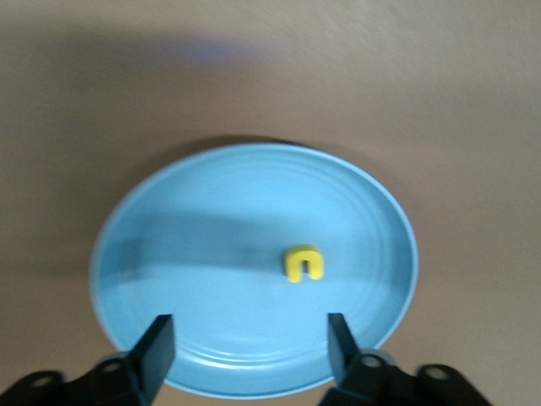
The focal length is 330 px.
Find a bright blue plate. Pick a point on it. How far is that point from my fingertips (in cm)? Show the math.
Where the fingertips would meet: pixel (250, 323), depth ≈ 16.4 cm
Bright blue plate: pixel (170, 255), depth ≈ 20.2 cm
Ahead = object depth - fingertip depth = 20.2 - 16.4 = 3.8 cm
Right of the fingertips ≈ -5.2 cm
Down from the fingertips ≈ -2.8 cm
Total distance = sqrt(ahead^2 + right^2 + down^2) = sqrt(3.8^2 + (-5.2)^2 + (-2.8)^2) = 7.0 cm
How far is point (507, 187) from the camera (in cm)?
21.3
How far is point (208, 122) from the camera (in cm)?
17.6
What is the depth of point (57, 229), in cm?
19.6
